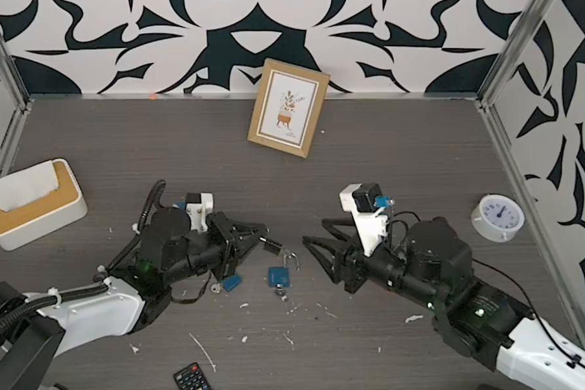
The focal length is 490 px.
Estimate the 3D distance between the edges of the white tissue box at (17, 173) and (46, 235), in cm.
14.0
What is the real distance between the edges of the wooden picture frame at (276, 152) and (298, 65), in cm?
19.8
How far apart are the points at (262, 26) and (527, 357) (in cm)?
83.0
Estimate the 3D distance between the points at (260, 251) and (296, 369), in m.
0.223
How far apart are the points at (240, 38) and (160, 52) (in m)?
0.196
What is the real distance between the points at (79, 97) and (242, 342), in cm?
75.5
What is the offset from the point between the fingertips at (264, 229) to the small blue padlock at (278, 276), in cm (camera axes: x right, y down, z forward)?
3.2, 10.6, 10.1
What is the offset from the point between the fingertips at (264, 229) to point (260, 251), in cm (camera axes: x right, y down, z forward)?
0.1, 6.5, 13.7
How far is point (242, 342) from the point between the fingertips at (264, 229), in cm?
21.1
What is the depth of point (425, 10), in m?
1.109
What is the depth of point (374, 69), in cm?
123.1
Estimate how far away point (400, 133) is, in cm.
121.7
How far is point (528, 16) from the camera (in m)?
1.091
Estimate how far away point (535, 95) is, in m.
1.102
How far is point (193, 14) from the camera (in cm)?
110.5
